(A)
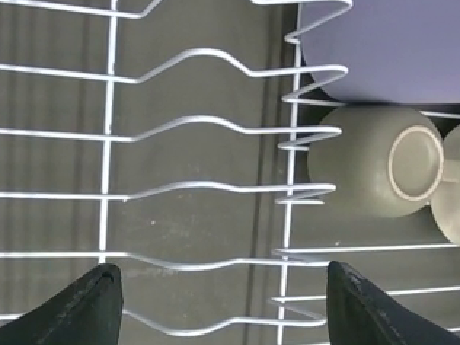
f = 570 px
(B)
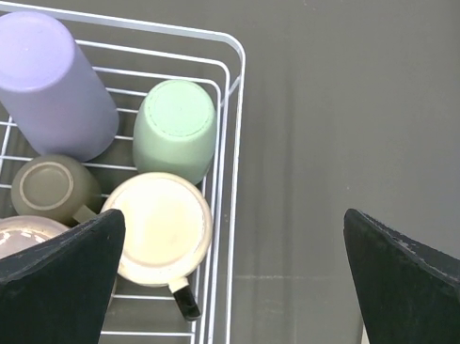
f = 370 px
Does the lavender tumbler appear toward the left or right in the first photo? right
